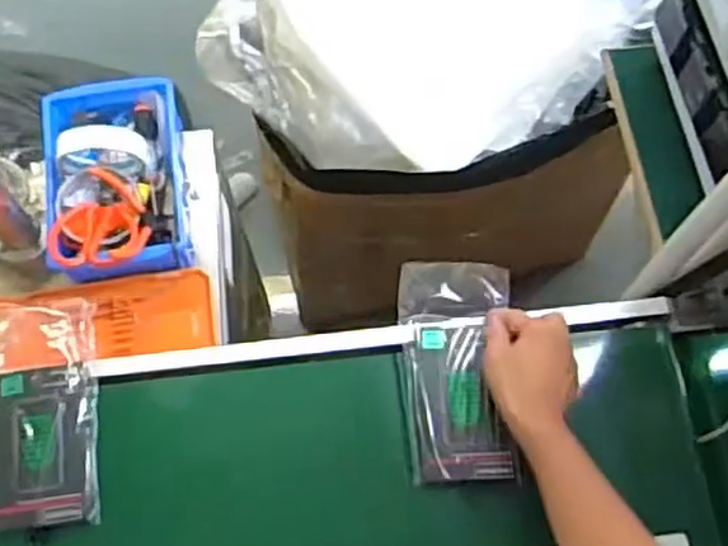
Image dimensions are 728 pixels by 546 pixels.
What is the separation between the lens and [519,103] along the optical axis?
1.070m

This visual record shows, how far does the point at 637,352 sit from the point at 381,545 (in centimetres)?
29.8

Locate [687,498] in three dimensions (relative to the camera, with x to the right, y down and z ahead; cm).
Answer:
(27.6, 19.2, 69.5)

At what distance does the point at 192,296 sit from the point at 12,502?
0.251 m

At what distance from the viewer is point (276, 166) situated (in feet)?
3.608

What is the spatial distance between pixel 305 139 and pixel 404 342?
0.428m

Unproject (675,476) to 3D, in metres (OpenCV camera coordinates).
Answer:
(0.270, 0.177, 0.708)

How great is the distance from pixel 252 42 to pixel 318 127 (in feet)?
0.446

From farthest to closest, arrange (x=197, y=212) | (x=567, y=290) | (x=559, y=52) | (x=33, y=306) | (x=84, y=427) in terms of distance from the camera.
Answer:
1. (x=567, y=290)
2. (x=559, y=52)
3. (x=197, y=212)
4. (x=33, y=306)
5. (x=84, y=427)

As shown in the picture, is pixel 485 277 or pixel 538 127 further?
pixel 538 127

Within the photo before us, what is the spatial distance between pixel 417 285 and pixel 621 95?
349 millimetres

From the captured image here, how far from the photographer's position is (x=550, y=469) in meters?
0.586

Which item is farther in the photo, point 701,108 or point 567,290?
point 567,290

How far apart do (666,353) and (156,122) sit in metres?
0.539

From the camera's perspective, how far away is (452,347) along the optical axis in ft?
2.296

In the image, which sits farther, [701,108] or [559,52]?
[559,52]

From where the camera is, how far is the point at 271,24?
1.048 meters

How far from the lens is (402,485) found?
0.672 metres

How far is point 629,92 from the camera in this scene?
0.889 metres

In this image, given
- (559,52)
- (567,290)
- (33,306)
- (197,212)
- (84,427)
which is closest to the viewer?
(84,427)

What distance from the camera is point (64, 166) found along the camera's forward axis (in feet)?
2.623

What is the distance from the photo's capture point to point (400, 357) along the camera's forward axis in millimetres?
709

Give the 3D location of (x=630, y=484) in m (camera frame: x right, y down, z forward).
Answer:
(0.251, 0.199, 0.769)
